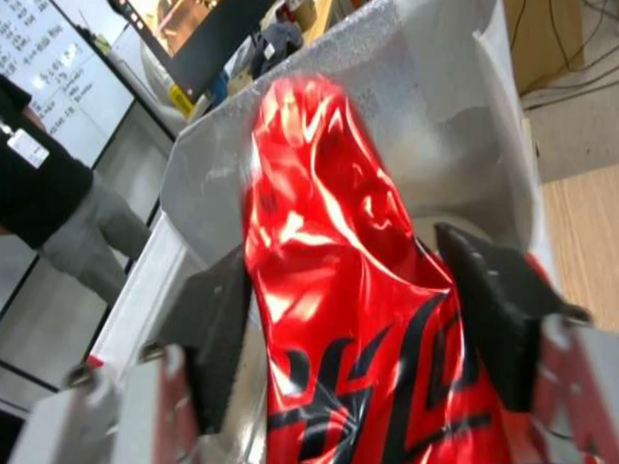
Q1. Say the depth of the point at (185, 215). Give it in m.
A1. 0.349 metres

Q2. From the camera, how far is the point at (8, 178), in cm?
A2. 120.7 centimetres

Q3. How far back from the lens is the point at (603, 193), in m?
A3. 0.349 metres

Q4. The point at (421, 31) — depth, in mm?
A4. 224 millimetres

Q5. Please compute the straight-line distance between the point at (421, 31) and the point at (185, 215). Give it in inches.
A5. 9.9 inches

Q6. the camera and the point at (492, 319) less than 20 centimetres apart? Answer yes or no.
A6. Yes

